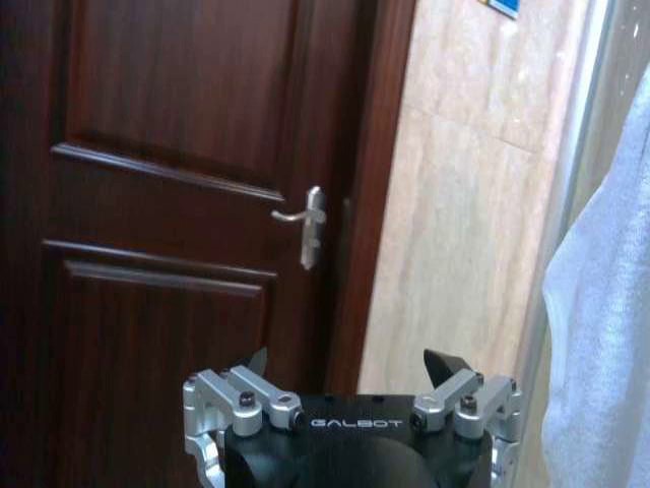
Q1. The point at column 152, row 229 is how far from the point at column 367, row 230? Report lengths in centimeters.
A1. 42.9cm

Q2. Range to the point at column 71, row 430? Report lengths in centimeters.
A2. 65.0cm

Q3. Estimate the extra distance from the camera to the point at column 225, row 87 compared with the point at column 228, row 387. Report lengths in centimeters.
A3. 52.4cm

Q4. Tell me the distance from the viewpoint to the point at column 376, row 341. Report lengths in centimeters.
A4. 73.7cm

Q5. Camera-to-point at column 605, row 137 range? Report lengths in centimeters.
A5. 86.0cm

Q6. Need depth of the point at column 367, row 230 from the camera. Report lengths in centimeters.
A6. 68.0cm

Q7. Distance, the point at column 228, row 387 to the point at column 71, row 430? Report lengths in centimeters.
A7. 73.2cm

